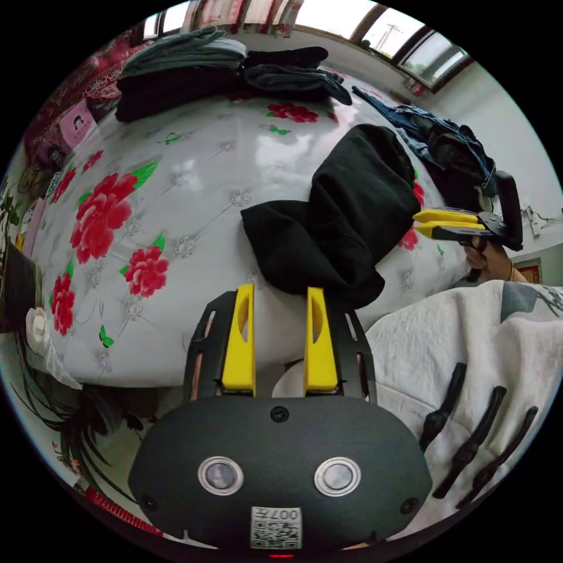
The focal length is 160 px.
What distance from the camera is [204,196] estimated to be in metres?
0.22

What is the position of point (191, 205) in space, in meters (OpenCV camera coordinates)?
(-0.145, -0.127, 0.218)

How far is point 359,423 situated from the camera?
0.04 meters

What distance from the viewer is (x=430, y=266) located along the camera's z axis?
1.019ft

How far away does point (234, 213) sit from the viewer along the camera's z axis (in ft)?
0.76

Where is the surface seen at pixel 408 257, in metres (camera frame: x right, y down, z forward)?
(0.270, -0.063, 0.294)

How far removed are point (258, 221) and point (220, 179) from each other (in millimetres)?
120

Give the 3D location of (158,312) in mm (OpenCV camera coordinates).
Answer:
(-172, 36, 186)

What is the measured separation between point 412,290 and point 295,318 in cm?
26.2

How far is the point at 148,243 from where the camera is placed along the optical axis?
0.644ft

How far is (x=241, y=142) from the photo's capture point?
0.25 meters

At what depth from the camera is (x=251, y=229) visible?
213 mm

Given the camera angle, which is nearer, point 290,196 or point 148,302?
point 148,302

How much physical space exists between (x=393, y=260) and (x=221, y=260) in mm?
311

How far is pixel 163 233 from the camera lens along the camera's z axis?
0.20 meters

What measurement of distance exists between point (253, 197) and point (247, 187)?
24mm

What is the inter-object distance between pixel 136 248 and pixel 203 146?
0.768 feet

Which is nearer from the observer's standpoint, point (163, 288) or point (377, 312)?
point (163, 288)

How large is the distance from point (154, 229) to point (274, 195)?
20.0cm

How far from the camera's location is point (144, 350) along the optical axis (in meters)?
0.17
